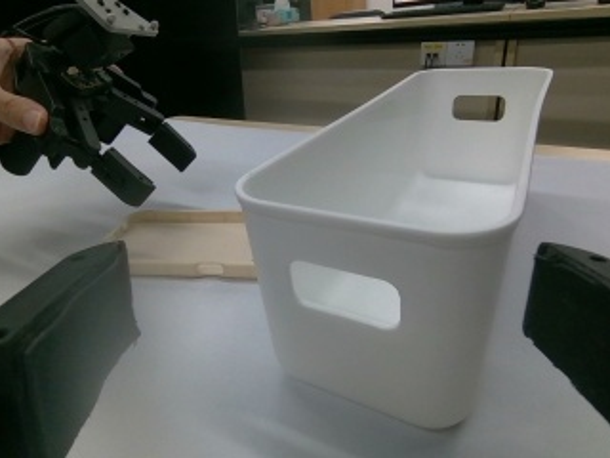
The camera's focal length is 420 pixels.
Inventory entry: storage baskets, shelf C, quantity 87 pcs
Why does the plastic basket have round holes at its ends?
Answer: The holes at its ends aren't round; they are rounded rectangles.
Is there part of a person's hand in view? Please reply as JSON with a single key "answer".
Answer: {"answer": "yes"}
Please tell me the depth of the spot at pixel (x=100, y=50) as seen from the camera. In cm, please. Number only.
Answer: 29.2
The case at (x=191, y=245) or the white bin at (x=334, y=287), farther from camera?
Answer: case
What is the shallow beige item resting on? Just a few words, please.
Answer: On the pale tabletop
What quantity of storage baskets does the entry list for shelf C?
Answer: 87 pcs
